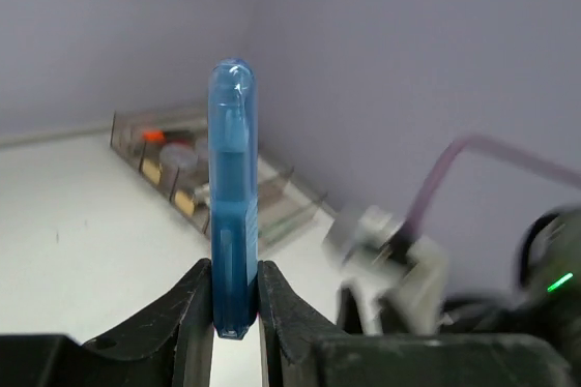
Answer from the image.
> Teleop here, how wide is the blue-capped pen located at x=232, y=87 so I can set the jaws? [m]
Somewhere near 0.013 m.
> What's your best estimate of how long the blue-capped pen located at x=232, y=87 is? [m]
My estimate is 0.079 m.
